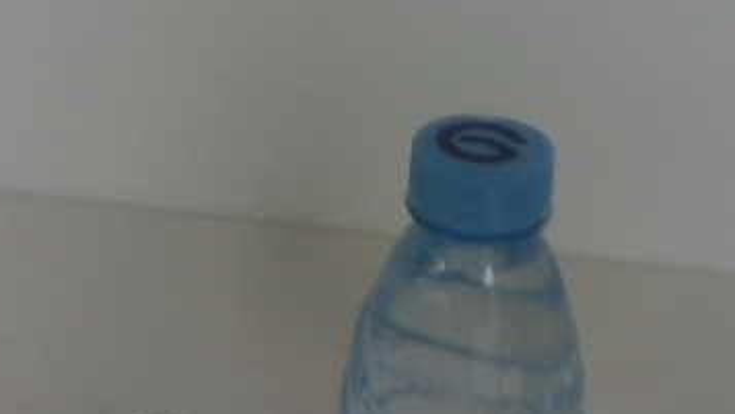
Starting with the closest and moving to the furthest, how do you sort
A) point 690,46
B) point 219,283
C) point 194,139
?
1. point 690,46
2. point 219,283
3. point 194,139

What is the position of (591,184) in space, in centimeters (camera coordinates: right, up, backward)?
(10.8, 1.1, -44.5)

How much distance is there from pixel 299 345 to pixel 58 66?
181mm

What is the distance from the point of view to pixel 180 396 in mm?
369

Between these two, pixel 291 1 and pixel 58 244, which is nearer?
pixel 291 1

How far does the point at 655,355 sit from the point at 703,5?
15.3 cm

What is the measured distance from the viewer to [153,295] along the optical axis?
1.392 ft

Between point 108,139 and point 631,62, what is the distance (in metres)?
0.254

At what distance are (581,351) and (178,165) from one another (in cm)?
21.7

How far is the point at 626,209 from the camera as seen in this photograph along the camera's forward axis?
0.447m

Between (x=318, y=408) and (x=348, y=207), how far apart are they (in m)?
0.132

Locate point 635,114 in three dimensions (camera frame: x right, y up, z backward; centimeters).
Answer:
(12.4, 4.3, -42.6)

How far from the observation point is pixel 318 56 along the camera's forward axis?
17.07 inches

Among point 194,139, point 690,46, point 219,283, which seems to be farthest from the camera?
point 194,139

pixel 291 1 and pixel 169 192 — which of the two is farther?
pixel 169 192

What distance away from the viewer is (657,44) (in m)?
0.408

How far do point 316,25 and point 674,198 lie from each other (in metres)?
0.188

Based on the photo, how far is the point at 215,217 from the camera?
48.1 centimetres

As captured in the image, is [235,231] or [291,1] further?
[235,231]

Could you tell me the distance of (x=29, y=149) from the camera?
0.483m

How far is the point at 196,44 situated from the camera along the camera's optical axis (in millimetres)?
438

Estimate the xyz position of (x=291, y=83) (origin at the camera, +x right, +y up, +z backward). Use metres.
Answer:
(-0.035, 0.058, -0.441)

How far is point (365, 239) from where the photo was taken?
0.466 m
